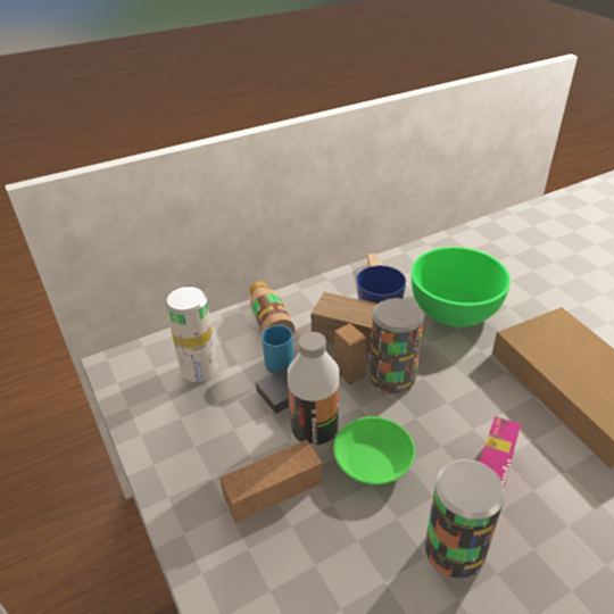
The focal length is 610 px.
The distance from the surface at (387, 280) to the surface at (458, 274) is 125 mm.
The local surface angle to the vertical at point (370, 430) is 41 degrees.
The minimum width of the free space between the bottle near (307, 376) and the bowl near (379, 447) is 5 mm.
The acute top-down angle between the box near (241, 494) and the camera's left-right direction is 27 degrees.
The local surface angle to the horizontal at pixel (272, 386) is 0 degrees.
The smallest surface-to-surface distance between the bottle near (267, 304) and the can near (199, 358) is 75 mm.
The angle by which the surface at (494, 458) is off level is 0 degrees.
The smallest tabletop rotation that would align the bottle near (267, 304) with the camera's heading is 19 degrees.
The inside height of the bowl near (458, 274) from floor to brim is 63 mm.
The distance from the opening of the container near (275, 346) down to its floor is 48 mm.
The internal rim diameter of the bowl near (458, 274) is 142 mm.
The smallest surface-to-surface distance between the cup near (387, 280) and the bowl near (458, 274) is 8 mm.
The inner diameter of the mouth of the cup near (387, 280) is 74 mm.
